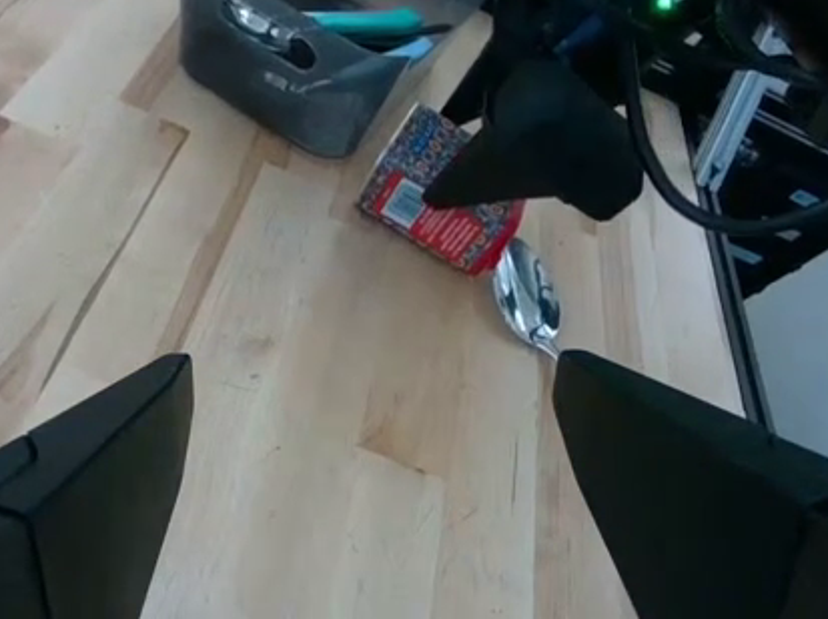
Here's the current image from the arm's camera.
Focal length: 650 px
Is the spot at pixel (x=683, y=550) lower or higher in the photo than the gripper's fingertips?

Lower.

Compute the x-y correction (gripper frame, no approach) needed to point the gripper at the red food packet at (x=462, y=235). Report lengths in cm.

Right by 6.7 centimetres, down by 5.1 centimetres.

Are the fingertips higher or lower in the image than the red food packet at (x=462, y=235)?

Lower.

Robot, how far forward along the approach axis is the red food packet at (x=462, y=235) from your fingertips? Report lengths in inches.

9.6 inches.

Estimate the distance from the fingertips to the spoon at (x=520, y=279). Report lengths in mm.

274 millimetres.

